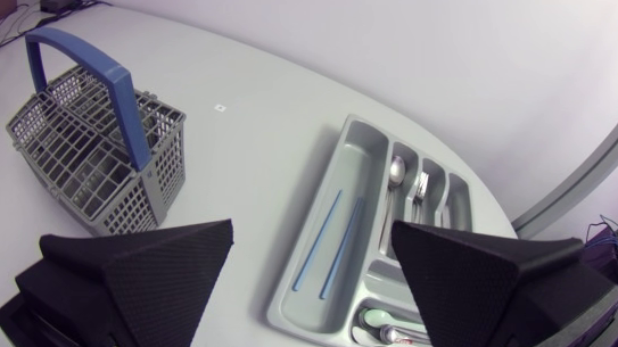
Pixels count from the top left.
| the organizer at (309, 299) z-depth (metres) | 0.29 |
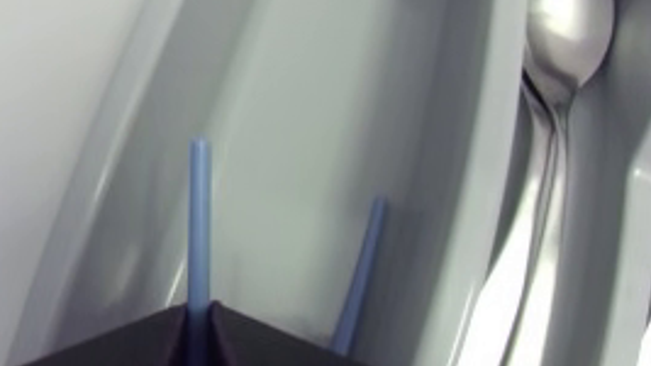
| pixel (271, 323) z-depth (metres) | 0.16 |
